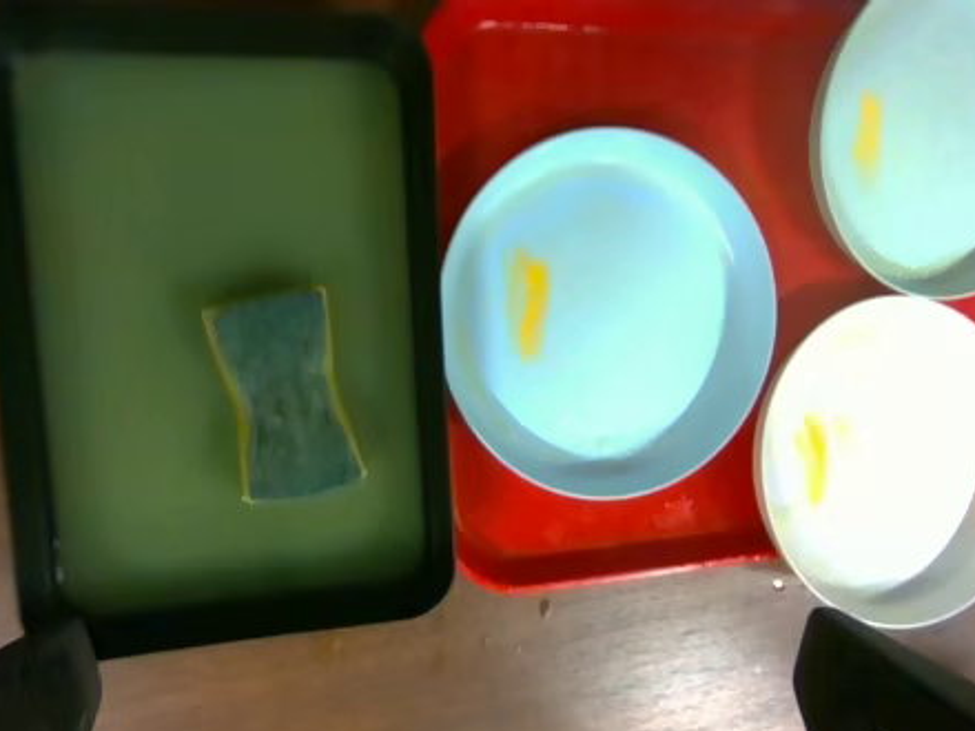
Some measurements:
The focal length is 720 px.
Suppose a robot drags the sponge a little to the left. Relative to the image, is that away from the centre or toward the centre?
Answer: away from the centre
Suppose a hand presses on the camera-view left side of the sponge and shoves it sideways; will the sponge go away from the gripper or toward the gripper?
Answer: toward the gripper
